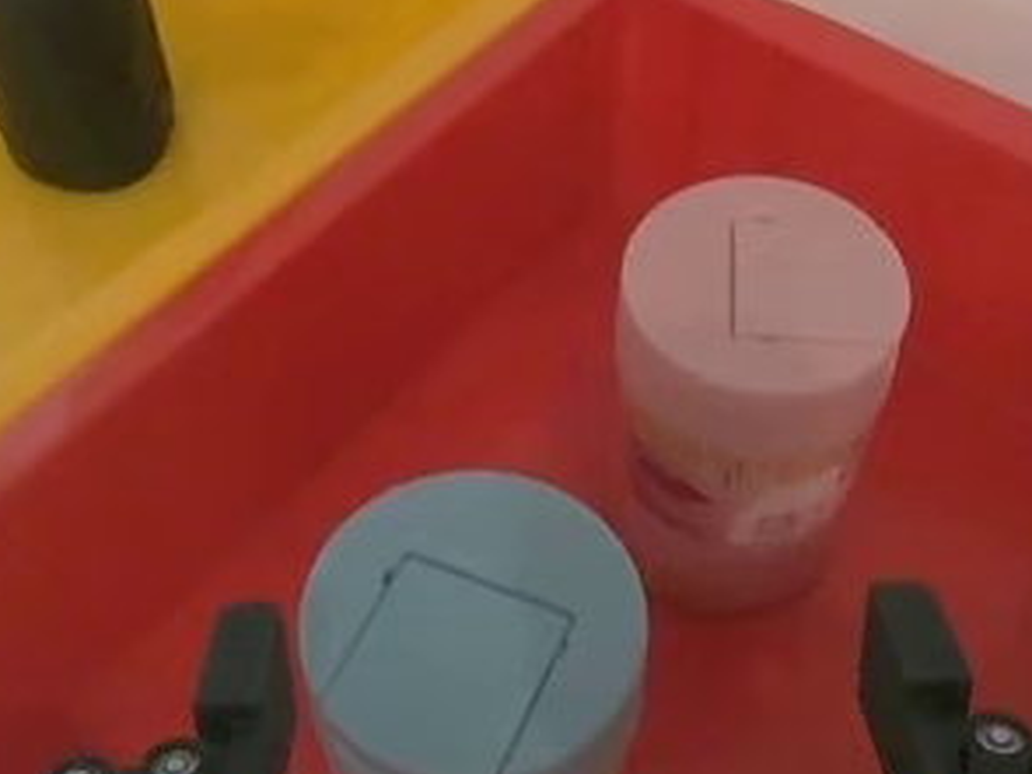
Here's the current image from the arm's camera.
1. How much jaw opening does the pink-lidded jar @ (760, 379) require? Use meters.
~0.044m
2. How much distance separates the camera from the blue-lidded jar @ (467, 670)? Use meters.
~0.191m
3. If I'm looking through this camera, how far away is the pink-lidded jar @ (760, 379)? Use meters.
~0.225m
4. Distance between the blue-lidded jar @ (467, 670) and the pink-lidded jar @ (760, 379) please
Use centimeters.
~7.0cm
